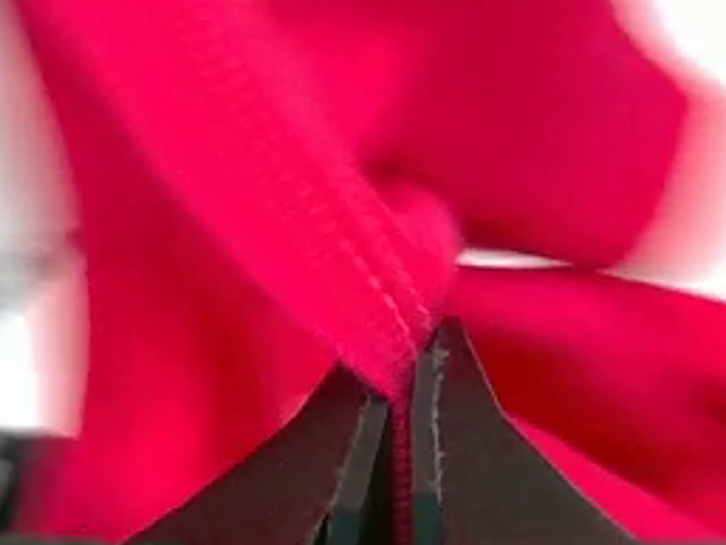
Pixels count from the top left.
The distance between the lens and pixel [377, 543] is 8.1 cm.
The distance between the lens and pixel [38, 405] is 71.2 cm.
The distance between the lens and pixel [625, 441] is 41.2 cm.
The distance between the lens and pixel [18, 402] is 73.0 cm.
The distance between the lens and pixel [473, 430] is 10.3 cm.
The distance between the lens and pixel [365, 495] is 9.0 cm.
